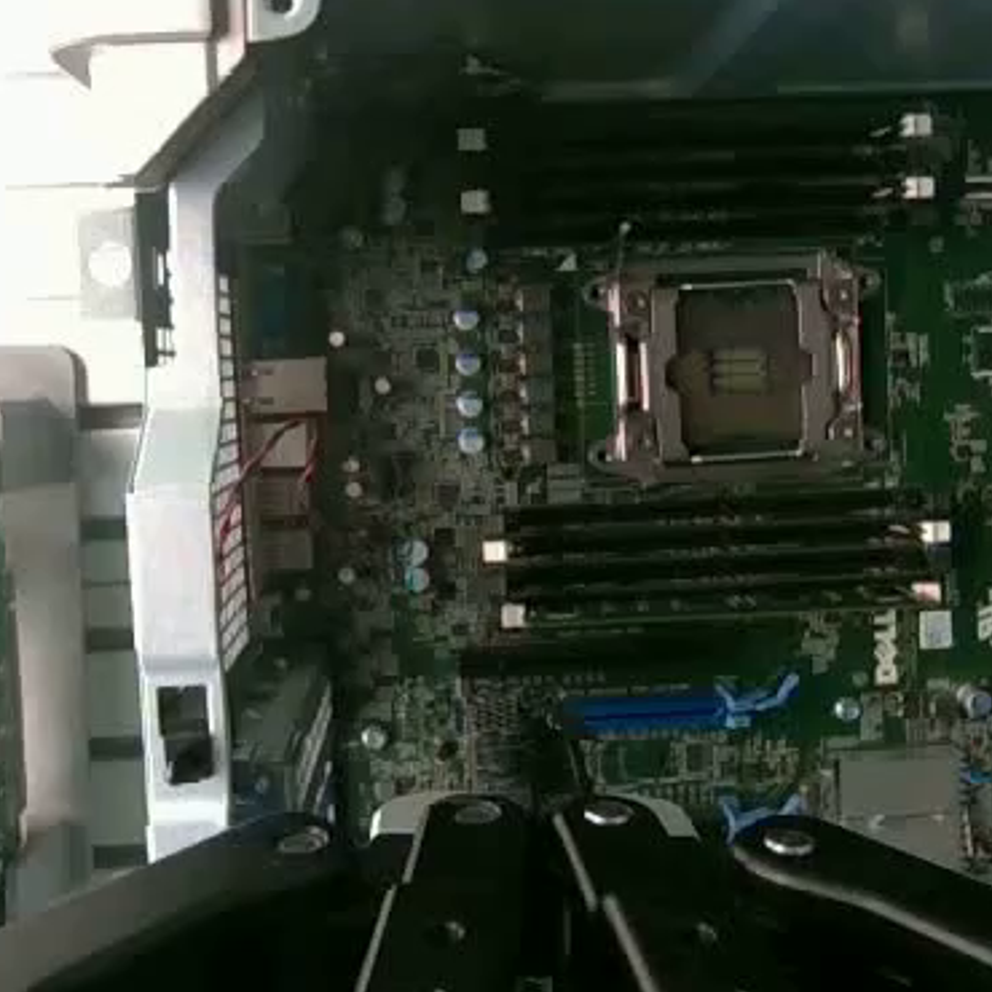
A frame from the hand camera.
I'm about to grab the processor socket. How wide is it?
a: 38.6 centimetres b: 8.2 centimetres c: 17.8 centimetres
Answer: b
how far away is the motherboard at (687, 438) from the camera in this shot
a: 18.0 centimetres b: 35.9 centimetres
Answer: b
